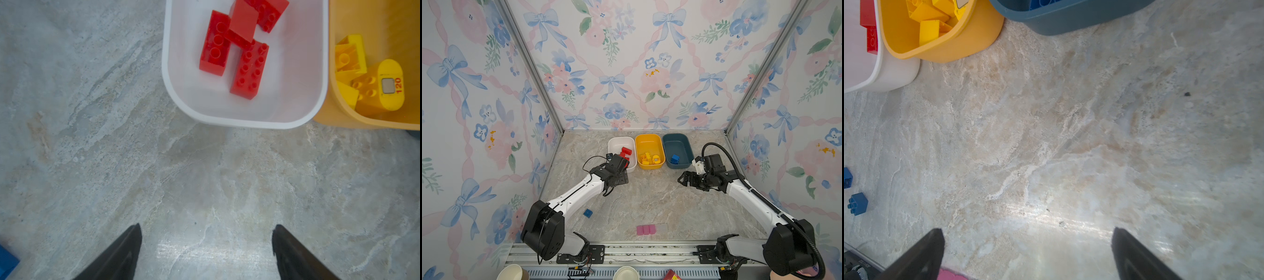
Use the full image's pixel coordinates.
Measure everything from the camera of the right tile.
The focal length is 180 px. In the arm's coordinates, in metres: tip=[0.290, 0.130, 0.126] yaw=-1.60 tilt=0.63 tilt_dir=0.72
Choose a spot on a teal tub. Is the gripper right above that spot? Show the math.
Teal tub: at (1076, 16)
Where the gripper would land: (1072, 183)
Offset right in the picture ≈ 0.014 m
Offset up in the picture ≈ 0.140 m
Picture right, in the arm's axes = (cos(yaw), sin(yaw)) = (cos(-1.60), sin(-1.60)) = (-0.029, -1.000)
Picture up, in the arm's axes = (-sin(yaw), cos(yaw)) = (1.000, -0.029)
Move = offset right · picture right + offset up · picture up = 0.014 · (-0.029, -1.000) + 0.140 · (1.000, -0.029) = (0.140, -0.018) m
Goal = tip + move = (0.290, 0.130) + (0.140, -0.018) = (0.430, 0.112) m
Distance to move = √(0.140² + (-0.018)²) = 0.141 m
Lined up (within 0.02 m)? 0.141 ≥ 0.02, so no
